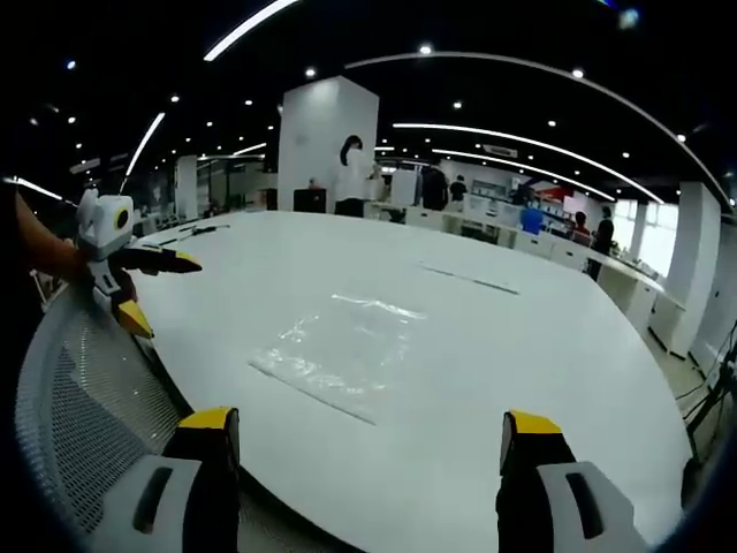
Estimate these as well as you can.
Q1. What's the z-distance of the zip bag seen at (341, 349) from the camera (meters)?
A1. 0.31 m.

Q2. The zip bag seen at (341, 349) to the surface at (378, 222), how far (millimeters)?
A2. 1103 mm.

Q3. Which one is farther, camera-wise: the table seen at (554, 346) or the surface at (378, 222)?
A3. The surface at (378, 222).

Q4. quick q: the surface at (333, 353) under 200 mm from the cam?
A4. No.

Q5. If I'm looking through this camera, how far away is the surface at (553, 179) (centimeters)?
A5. 395 cm.

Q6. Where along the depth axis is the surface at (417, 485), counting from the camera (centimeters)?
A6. 15 cm.

